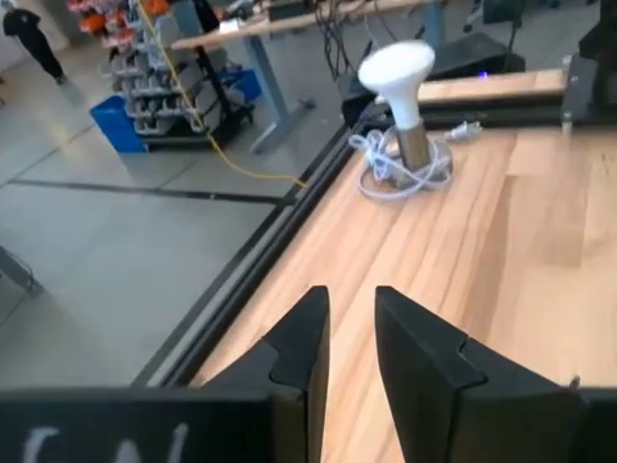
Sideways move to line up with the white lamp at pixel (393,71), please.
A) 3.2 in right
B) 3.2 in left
A) 3.2 in right
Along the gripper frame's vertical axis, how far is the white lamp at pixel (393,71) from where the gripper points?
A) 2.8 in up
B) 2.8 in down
A) 2.8 in up
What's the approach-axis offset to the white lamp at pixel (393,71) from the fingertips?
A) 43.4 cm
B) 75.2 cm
A) 43.4 cm
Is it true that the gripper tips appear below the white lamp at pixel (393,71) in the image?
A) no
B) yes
B) yes
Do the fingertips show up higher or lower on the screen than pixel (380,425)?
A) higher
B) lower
A) higher
